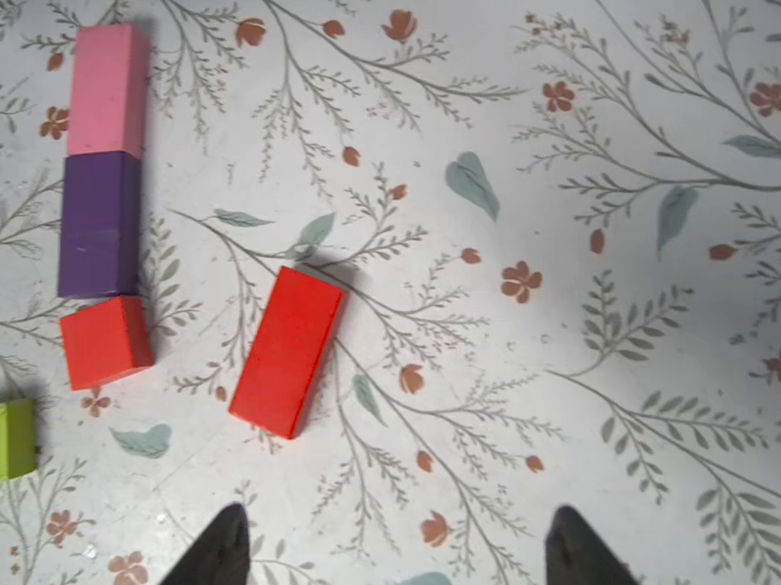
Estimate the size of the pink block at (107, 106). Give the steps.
Real size ≈ 5.8 cm
Edge pixels: (104, 152), (113, 24)
Size in the image = sqrt((113 - 104)^2 + (152 - 24)^2) = 128 px
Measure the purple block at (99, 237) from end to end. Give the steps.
Real size ≈ 6.1 cm
Edge pixels: (97, 298), (102, 152)
Size in the image = sqrt((102 - 97)^2 + (298 - 152)^2) = 146 px
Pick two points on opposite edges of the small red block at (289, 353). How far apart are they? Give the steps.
Real size ≈ 2.8 cm
Edge pixels: (254, 341), (319, 364)
Size in the image = sqrt((319 - 254)^2 + (364 - 341)^2) = 69 px
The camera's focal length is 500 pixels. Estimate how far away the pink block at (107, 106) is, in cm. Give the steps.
Depth = focal length * real size / size in the image = 500 * 5.8 / 128 = 22.7 cm
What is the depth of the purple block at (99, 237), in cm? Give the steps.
Depth = focal length * real size / size in the image = 500 * 6.1 / 146 = 20.9 cm
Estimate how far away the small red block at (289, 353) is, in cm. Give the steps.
Depth = focal length * real size / size in the image = 500 * 2.8 / 69 = 20.3 cm
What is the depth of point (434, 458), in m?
0.206
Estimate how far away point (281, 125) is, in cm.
23.8
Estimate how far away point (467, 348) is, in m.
0.213
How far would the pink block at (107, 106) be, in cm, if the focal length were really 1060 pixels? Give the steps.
Depth = focal length * real size / size in the image = 1060 * 5.8 / 128 = 48.0 cm
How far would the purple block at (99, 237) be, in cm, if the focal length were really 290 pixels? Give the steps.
Depth = focal length * real size / size in the image = 290 * 6.1 / 146 = 12.1 cm
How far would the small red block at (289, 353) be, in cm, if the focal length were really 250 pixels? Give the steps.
Depth = focal length * real size / size in the image = 250 * 2.8 / 69 = 10.1 cm
